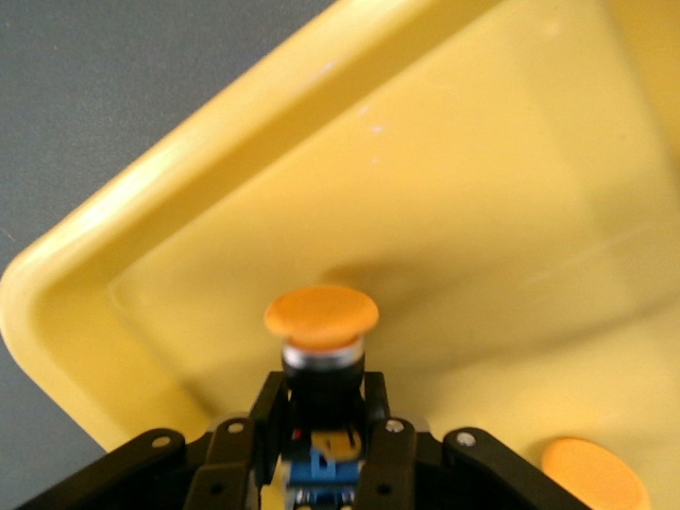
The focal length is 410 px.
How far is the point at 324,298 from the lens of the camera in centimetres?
14.4

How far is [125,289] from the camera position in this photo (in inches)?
6.85

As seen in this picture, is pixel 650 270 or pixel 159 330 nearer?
pixel 650 270

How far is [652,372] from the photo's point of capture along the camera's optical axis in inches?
6.71

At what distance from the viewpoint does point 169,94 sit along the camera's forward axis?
14.7 centimetres

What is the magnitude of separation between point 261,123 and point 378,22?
1.74 inches

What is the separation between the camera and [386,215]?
0.157 metres

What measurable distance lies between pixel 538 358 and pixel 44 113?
21.8 centimetres

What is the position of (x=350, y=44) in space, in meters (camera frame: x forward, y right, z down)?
(0.116, 0.002, -0.060)

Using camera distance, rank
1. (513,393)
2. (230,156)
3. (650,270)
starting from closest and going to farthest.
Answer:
1. (230,156)
2. (650,270)
3. (513,393)

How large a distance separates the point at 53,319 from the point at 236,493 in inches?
4.56

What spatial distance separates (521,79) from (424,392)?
0.130 m

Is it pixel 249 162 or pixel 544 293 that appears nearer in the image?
pixel 249 162

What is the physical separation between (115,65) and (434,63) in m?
0.112

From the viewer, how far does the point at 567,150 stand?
0.475 feet

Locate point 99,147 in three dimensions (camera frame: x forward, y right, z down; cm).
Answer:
(15.5, -9.3, -4.2)

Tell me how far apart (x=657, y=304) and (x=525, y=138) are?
8.7 centimetres

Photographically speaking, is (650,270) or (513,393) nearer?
(650,270)

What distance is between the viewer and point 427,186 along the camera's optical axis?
0.153 meters

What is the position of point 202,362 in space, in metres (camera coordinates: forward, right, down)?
(0.184, -0.063, 0.048)

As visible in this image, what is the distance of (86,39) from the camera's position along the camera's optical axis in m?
0.143

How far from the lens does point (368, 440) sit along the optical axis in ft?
0.422

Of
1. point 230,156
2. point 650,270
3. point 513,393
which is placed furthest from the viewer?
point 513,393
